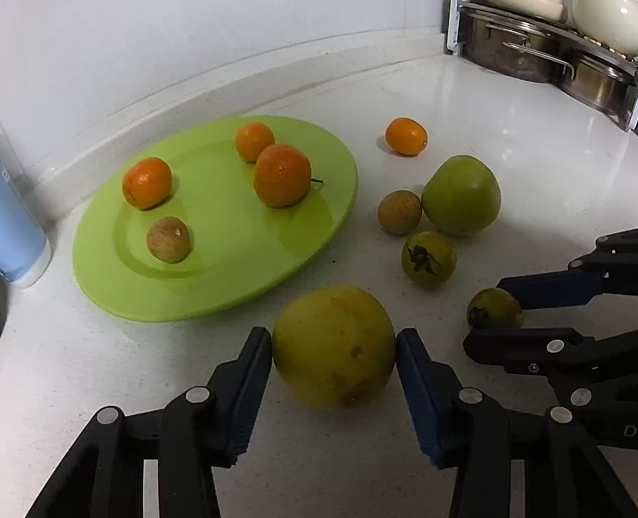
- Is the spot at (527, 217) less than 300 mm from the camera? Answer in JSON.
- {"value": true}
- Assess if the spot at (540, 366) is at a larger distance from the camera than the plain white backsplash near (192, 23). Answer in JSON.
- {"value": false}
- Farther one, the metal rack near (456, 23) or the spot at (170, 97)? Answer in JSON.
- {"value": "metal rack near (456, 23)"}
- From the camera's viewpoint, is the spot at (131, 139) closer in than the spot at (350, 97)? Answer in JSON.
- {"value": true}
- Pick the nearer of the spot at (454, 159) and the spot at (528, 340). Answer in JSON.
- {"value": "spot at (528, 340)"}
- Can you estimate how far the spot at (131, 139) is from the metal rack near (456, 23)? [mm] Answer in JSON.
- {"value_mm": 596}
- How far is the spot at (540, 366) located from the plain white backsplash near (192, 23)? [mm] Answer in JSON.
- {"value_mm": 385}
